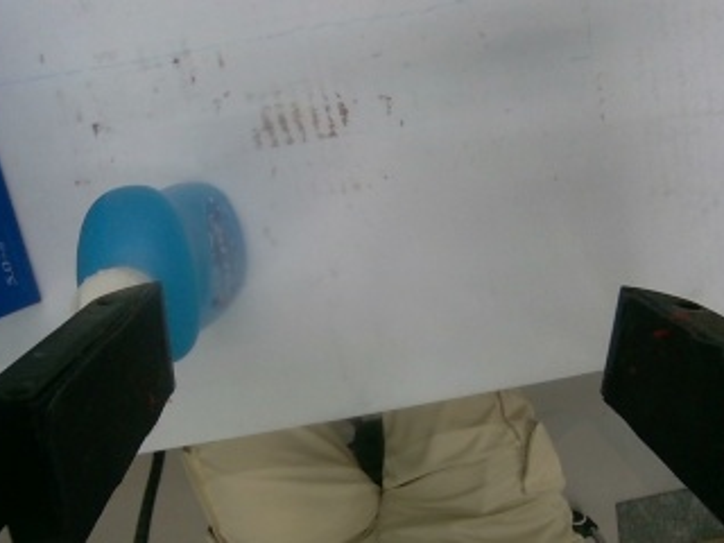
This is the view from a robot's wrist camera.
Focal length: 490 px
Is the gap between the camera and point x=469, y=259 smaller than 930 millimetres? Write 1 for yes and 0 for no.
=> 1
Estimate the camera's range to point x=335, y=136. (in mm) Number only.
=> 366
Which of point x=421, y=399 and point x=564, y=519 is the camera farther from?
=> point x=564, y=519
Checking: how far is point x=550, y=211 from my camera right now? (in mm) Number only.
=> 396
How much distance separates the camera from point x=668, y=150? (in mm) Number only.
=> 400
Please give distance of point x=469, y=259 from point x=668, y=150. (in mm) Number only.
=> 180
